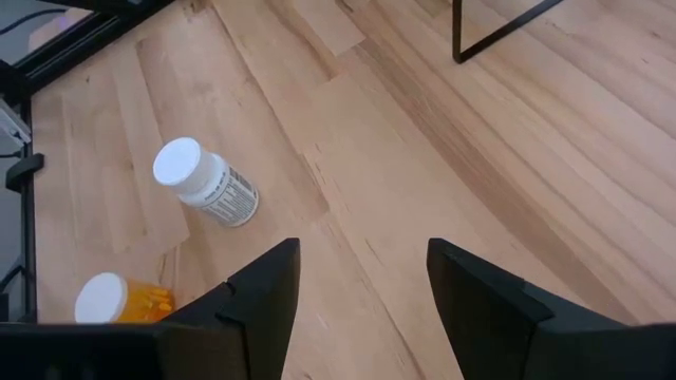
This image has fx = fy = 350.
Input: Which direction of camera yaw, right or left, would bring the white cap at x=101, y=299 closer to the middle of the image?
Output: left
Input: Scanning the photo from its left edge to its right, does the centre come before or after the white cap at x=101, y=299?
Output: after
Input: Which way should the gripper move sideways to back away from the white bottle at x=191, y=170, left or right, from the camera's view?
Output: right
